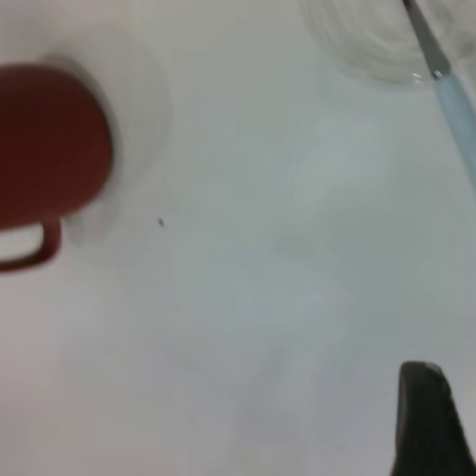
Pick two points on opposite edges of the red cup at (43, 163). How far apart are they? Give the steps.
Real span ≈ 12.3 cm
Edge pixels: (43, 66), (43, 262)
Apparent span = 262 - 66 = 196 px
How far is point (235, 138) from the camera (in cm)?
32.1
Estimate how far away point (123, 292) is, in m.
0.420
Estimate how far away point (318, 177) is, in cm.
30.2
